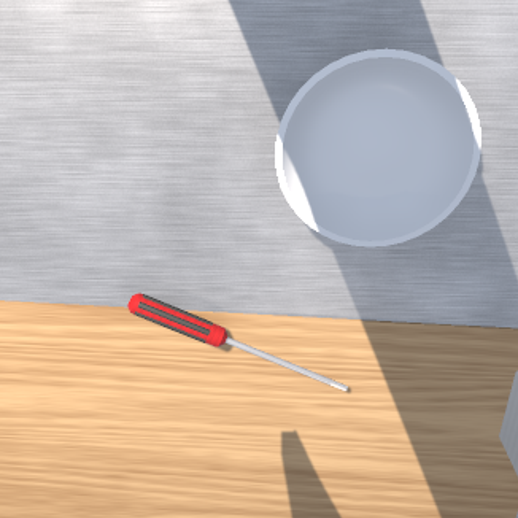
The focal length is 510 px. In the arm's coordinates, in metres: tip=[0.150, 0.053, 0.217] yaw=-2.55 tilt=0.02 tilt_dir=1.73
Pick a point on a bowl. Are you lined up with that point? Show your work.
Bowl: at (377, 148)
Going straight down, the gripper lands at: (268, 146)
Error right in the image ≈ 0.049 m
Error up in the image ≈ 0.001 m
Image right, in the arm's axes = (cos(yaw), sin(yaw)) = (cos(-2.55), sin(-2.55)) = (-0.830, -0.558)
Image up, in the arm's axes = (-sin(yaw), cos(yaw)) = (0.558, -0.830)
Move = error right × image right + error up × image up = 0.049 × (-0.830, -0.558) + 0.001 × (0.558, -0.830) = (-0.040, -0.028) m
New position = tip + move = (0.150, 0.053) + (-0.040, -0.028) = (0.110, 0.025) m
Distance to move = √((-0.040)² + (-0.028)²) = 0.049 m
Lined up (within 0.02 m)? 0.049 ≥ 0.02, so no
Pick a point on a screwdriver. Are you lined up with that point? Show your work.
Screwdriver: at (205, 331)
Going straight down, the gripper lands at: (268, 146)
Error right in the image ≈ -0.031 m
Error up in the image ≈ -0.096 m
Image right, in the arm's axes = (cos(yaw), sin(yaw)) = (cos(-2.55), sin(-2.55)) = (-0.830, -0.558)
Image up, in the arm's axes = (-sin(yaw), cos(yaw)) = (0.558, -0.830)
Move = error right × image right + error up × image up = -0.031 × (-0.830, -0.558) + (-0.096) × (0.558, -0.830) = (-0.028, 0.097) m
New position = tip + move = (0.150, 0.053) + (-0.028, 0.097) = (0.122, 0.150) m
Distance to move = √((-0.028)² + 0.097²) = 0.101 m
Lined up (within 0.02 m)? 0.101 ≥ 0.02, so no
